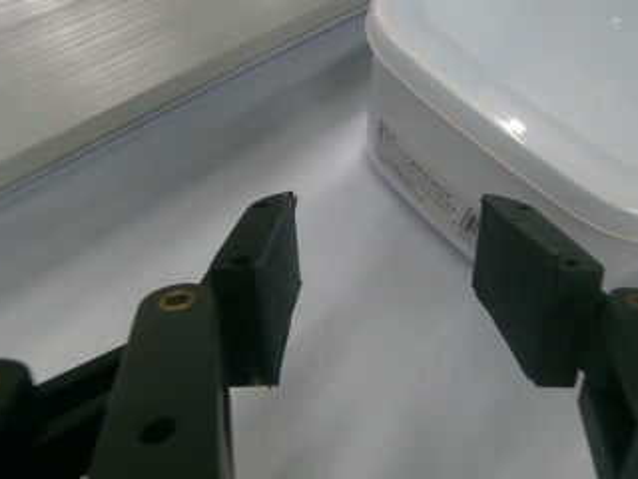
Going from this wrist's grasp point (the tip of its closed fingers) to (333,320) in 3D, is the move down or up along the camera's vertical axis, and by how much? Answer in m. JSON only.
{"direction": "down", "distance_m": 0.024}

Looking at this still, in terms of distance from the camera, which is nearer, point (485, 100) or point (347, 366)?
point (485, 100)

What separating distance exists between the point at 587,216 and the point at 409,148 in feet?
0.22

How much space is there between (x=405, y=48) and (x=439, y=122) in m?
0.02

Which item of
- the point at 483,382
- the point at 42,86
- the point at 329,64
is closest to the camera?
the point at 483,382

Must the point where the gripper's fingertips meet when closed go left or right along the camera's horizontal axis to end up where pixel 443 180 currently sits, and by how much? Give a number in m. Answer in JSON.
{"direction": "right", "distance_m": 0.021}

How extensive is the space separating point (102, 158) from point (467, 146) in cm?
13.7

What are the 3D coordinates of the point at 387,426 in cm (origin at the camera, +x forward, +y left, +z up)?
(12.5, -2.0, -5.5)

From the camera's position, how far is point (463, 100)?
0.365 ft

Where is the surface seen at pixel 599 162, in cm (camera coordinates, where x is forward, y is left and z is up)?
(10.0, -6.9, 1.9)

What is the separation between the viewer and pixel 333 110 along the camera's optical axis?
0.19m

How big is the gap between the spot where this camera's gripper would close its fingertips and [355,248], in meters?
0.04

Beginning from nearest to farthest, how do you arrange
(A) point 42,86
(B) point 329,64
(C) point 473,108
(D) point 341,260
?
(C) point 473,108, (D) point 341,260, (A) point 42,86, (B) point 329,64

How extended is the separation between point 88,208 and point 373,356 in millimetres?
115

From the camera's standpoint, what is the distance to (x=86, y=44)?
0.612ft

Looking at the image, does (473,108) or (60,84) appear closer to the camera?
(473,108)

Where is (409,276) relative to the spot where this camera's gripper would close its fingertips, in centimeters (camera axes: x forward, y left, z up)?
(3.9, -1.2, -1.1)

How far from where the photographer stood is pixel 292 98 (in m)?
0.19

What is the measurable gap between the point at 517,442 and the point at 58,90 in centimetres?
20.2

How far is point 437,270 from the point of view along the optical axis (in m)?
0.15

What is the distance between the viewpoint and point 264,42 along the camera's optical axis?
0.19 m

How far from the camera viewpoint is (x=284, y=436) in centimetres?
12.4

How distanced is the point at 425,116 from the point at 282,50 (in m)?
0.10

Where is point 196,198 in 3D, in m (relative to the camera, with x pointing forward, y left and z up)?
(0.166, 0.045, 0.015)

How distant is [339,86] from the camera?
196 mm

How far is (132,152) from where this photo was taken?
0.18m

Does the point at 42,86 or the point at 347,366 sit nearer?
the point at 347,366
